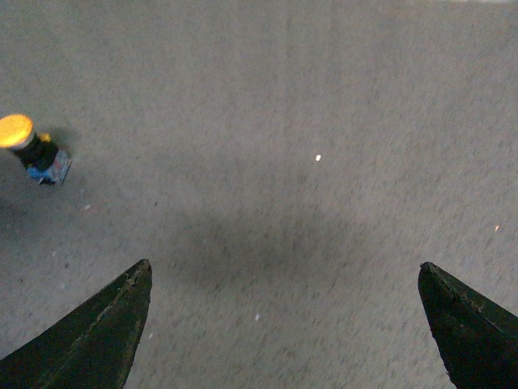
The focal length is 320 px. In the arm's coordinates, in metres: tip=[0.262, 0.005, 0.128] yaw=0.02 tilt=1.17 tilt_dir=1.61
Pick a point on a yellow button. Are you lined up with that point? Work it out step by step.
Yellow button: pixel (14, 126)
Going straight down, the gripper lands at: (278, 368)
Error right in the picture ≈ -0.233 m
Error up in the picture ≈ 0.181 m
Picture right, in the arm's axes = (cos(yaw), sin(yaw)) = (cos(0.02), sin(0.02)) = (1.000, 0.020)
Picture up, in the arm's axes = (-sin(yaw), cos(yaw)) = (-0.020, 1.000)
Move = error right × picture right + error up × picture up = -0.233 × (1.000, 0.020) + 0.181 × (-0.020, 1.000) = (-0.237, 0.176) m
Target = tip + move = (0.262, 0.005) + (-0.237, 0.176) = (0.025, 0.181) m
Distance to move = √((-0.237)² + 0.176²) = 0.295 m
Lined up (within 0.02 m)? 0.295 ≥ 0.02, so no
